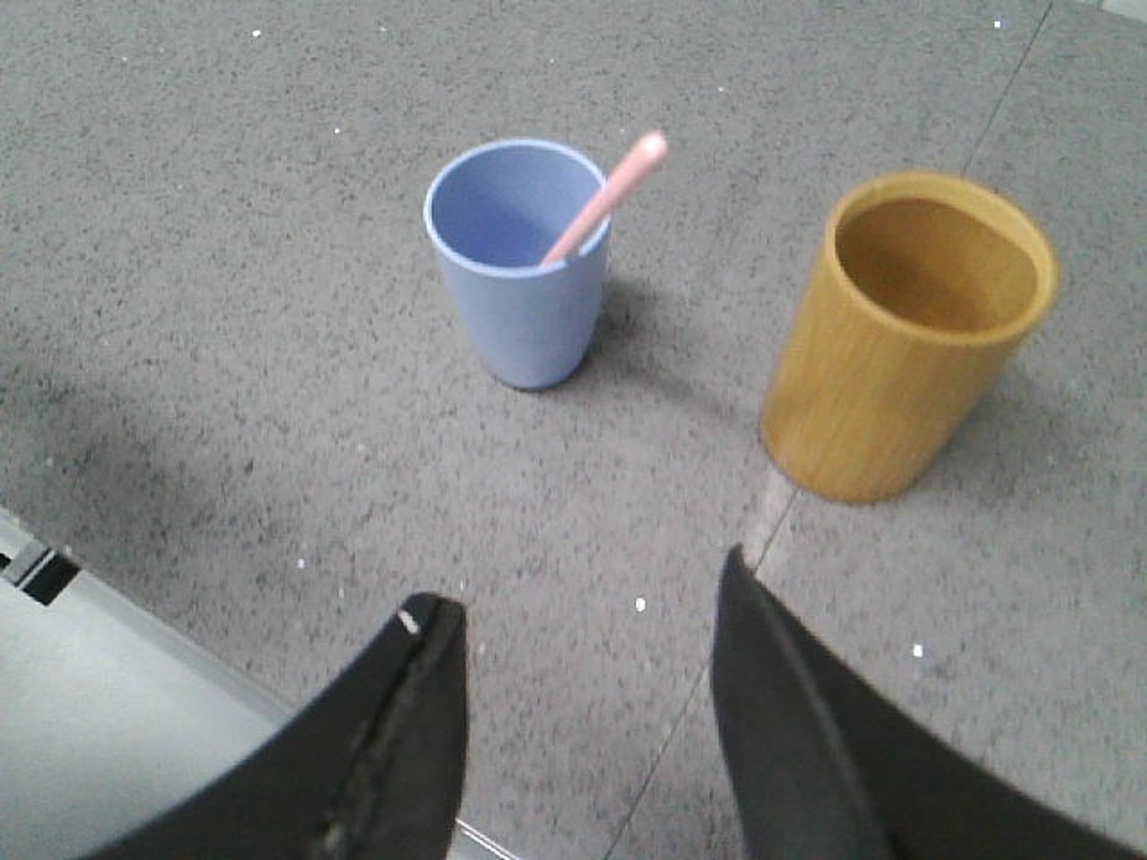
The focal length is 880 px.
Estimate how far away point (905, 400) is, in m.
0.33
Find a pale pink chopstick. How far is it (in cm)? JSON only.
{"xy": [651, 151], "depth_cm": 27.5}
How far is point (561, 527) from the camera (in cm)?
40.7
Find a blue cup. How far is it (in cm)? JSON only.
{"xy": [504, 201], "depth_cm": 40.7}
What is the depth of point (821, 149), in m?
0.53
